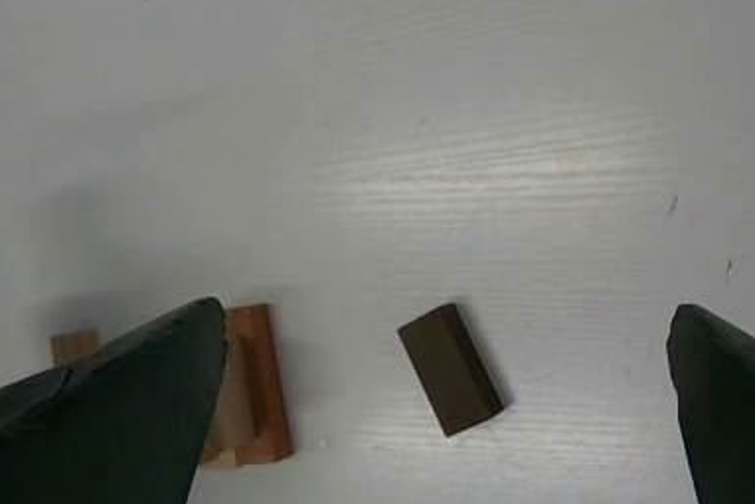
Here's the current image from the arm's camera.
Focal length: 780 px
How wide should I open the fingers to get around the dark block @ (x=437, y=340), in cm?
3.2 cm

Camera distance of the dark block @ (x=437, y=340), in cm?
38.5 cm

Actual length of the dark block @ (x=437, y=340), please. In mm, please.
59 mm

